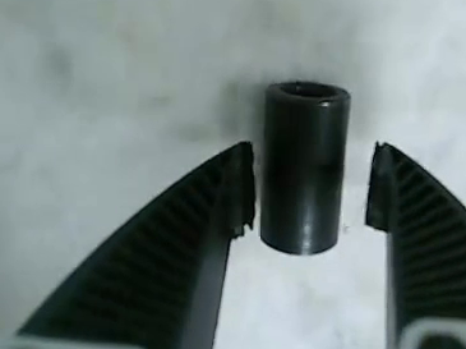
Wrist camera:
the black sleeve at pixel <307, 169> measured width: 17 millimetres.
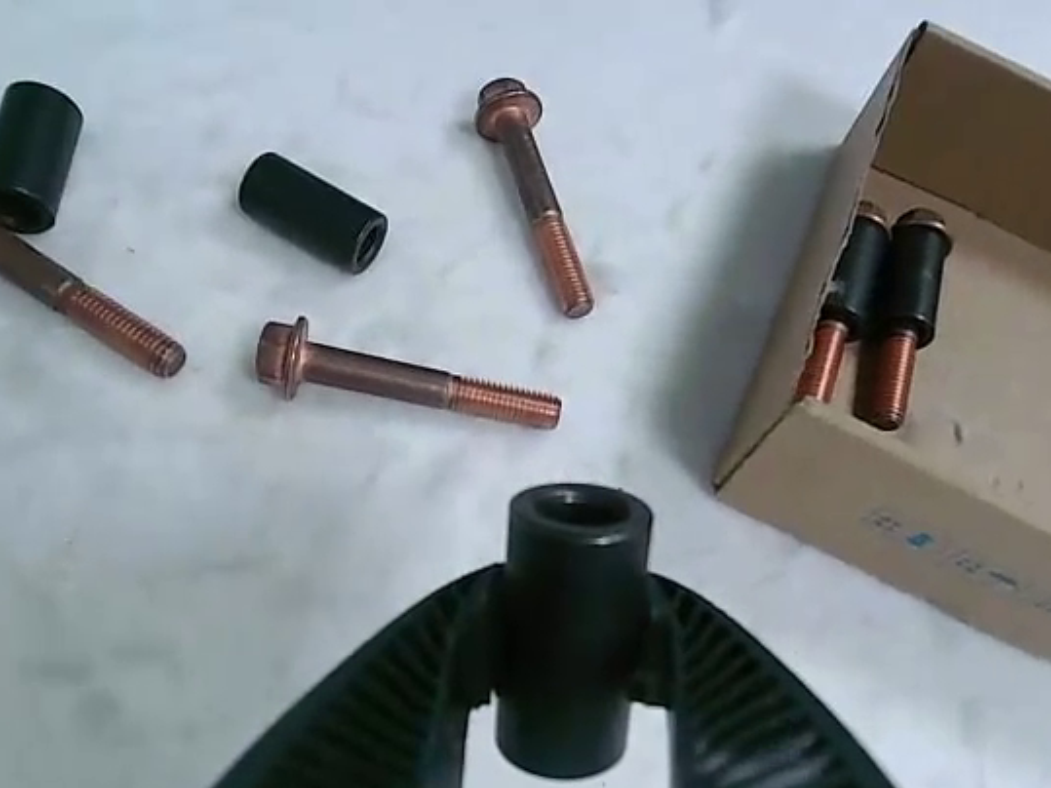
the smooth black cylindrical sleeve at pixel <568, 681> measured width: 21 millimetres.
